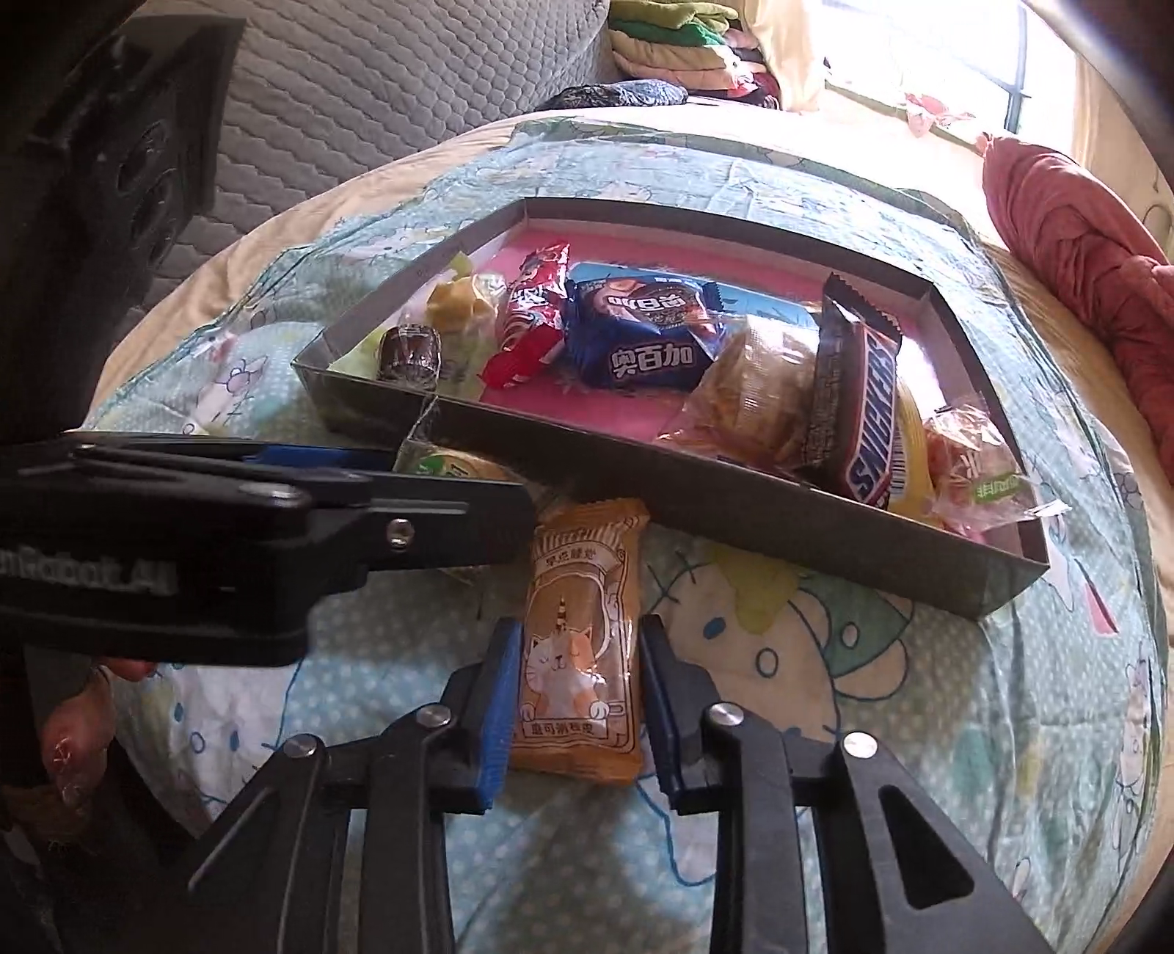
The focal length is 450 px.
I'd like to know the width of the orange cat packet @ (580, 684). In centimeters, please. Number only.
2.8
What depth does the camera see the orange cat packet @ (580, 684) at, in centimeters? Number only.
10.0
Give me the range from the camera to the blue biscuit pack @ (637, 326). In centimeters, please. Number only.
16.3
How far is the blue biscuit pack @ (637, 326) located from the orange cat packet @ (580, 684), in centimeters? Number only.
13.1
